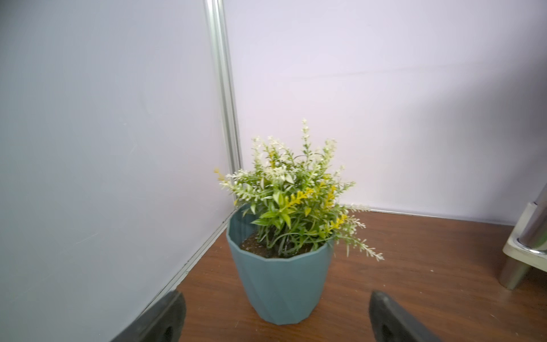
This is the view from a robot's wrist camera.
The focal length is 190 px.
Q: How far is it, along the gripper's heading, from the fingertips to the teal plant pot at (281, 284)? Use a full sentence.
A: The remaining forward travel before the fingers are even with the teal plant pot at (281, 284) is 0.074 meters.
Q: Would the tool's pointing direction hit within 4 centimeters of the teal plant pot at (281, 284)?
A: No
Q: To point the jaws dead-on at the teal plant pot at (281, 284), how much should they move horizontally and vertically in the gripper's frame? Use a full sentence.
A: Aligning the claw with the teal plant pot at (281, 284) in gripper coordinates takes 0.008 meters to the right and 0.090 meters down.
